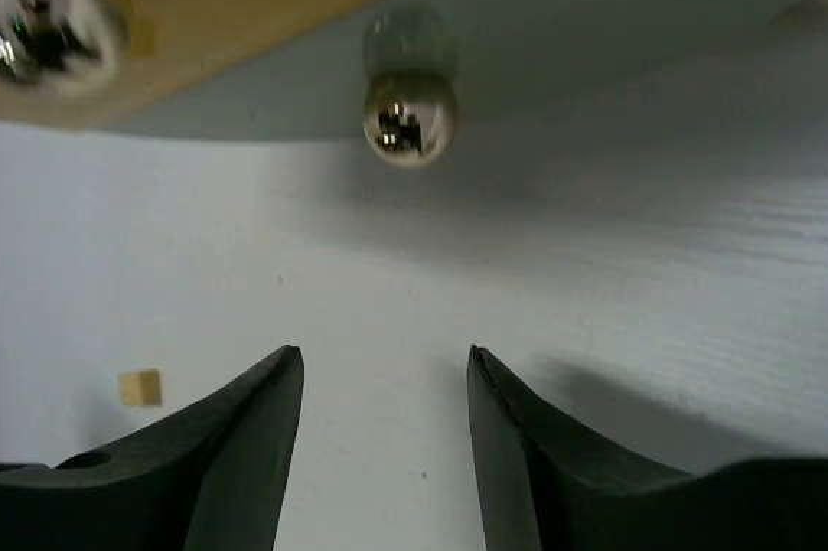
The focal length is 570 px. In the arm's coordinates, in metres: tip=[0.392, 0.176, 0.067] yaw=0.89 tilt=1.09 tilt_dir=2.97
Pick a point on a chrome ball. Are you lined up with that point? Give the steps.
Chrome ball: at (408, 117)
Where the gripper would land if it went straight down: (499, 348)
Offset right in the picture ≈ 0.018 m (as if seen from straight overhead; perspective puts the point's pixel left of the landing spot)
Offset up in the picture ≈ 0.059 m
Picture right, in the arm's axes = (cos(yaw), sin(yaw)) = (cos(0.89), sin(0.89)) = (0.629, 0.777)
Picture up, in the arm's axes = (-sin(yaw), cos(yaw)) = (-0.777, 0.629)
Move = offset right · picture right + offset up · picture up = 0.018 · (0.629, 0.777) + 0.059 · (-0.777, 0.629) = (-0.035, 0.051) m
New position = tip + move = (0.392, 0.176) + (-0.035, 0.051) = (0.357, 0.227) m
Length of the move = √((-0.035)² + 0.051²) = 0.062 m
Lined up (within 0.02 m)? 0.062 ≥ 0.02, so no
